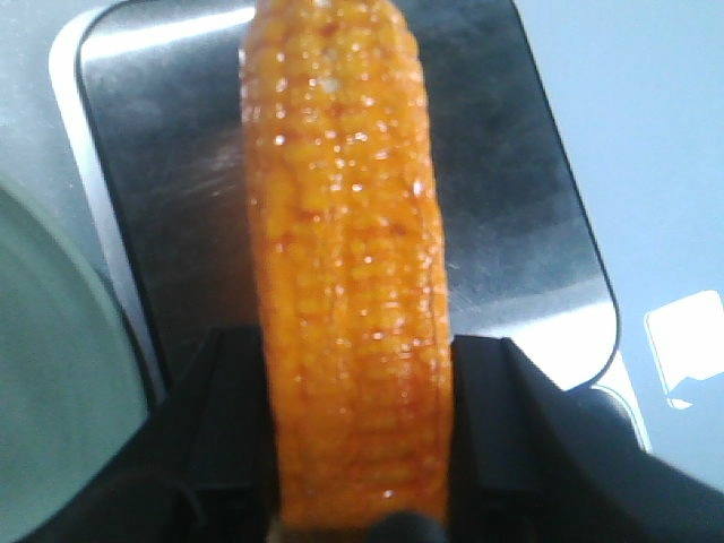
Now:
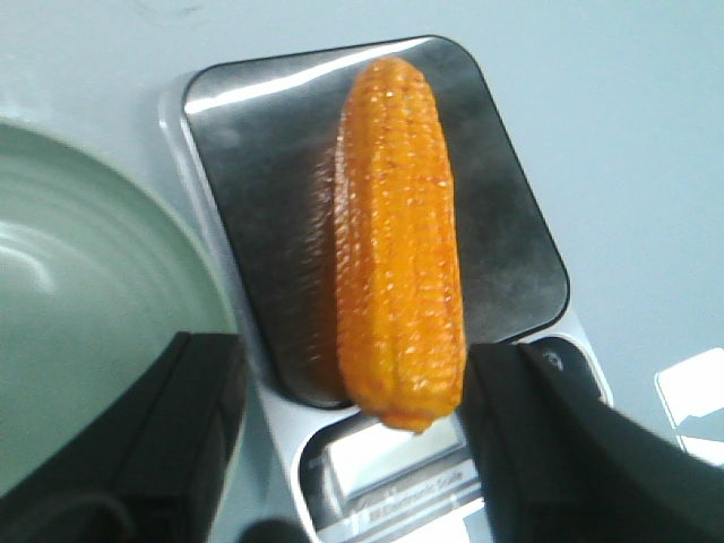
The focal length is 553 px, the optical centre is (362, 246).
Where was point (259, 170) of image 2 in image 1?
[191, 164]
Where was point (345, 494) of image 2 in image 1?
out of view
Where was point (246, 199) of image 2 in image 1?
[168, 210]
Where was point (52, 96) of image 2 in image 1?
out of view
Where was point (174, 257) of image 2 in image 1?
[66, 286]
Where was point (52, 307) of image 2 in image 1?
out of view
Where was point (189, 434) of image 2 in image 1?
on the gripper
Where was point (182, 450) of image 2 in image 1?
on the gripper
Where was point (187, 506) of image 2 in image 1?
on the gripper
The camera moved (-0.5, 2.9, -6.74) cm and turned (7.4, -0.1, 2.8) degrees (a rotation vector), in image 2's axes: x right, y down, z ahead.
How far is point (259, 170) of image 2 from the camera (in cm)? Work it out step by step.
Same point in image 1: (191, 164)
Lens distortion: small
Without the rotation = (191, 164) rotated by (-7.4, 0.1, -2.8) degrees = (192, 244)
Parallax in y = 244 - 170 = 74 px
Pixels from centre = 244 - 246 = -2 px
Depth = (focal length × move down - pixels from centre × move ahead) / parallax = (553 × 2.9 - (-2) × (-6.74)) / 74 = (1603.7 - 13.48) / 74 = 1590.22 / 74 = 21.5 cm
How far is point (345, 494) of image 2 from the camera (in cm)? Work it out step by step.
Same point in image 1: out of view, so can't triangulate
Depth ≈ 20.4 cm
